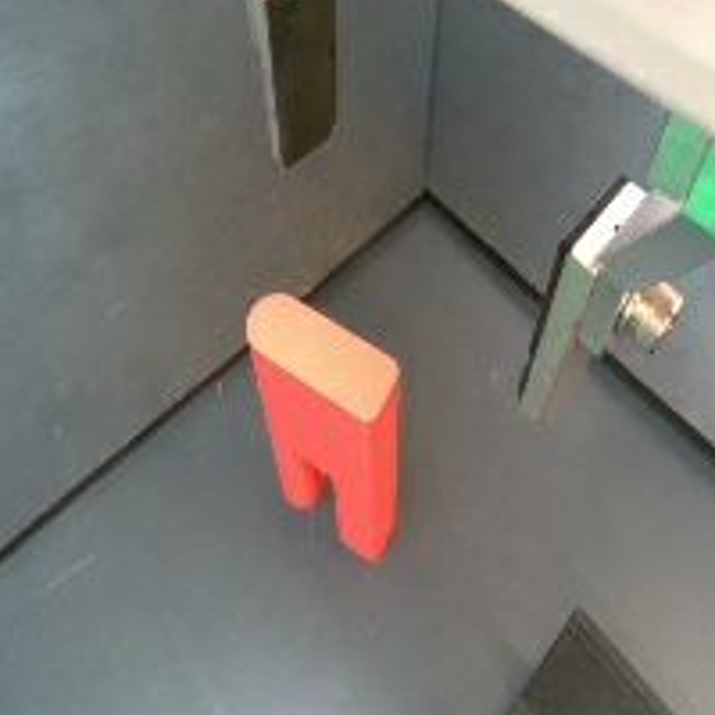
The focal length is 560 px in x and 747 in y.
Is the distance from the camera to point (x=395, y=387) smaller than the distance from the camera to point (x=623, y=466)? Yes.
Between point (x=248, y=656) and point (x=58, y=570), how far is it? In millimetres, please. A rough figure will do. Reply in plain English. Somewhere around 105 mm.
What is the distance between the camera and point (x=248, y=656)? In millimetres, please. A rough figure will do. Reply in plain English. About 264 mm from the camera.
